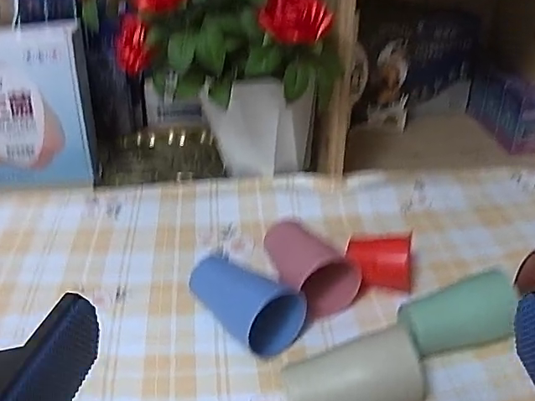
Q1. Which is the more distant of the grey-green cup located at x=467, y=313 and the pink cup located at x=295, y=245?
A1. The pink cup

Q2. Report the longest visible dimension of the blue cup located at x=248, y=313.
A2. About 12.0 centimeters

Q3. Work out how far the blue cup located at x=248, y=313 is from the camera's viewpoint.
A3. About 42.6 centimeters

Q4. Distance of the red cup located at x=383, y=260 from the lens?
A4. About 51.9 centimeters

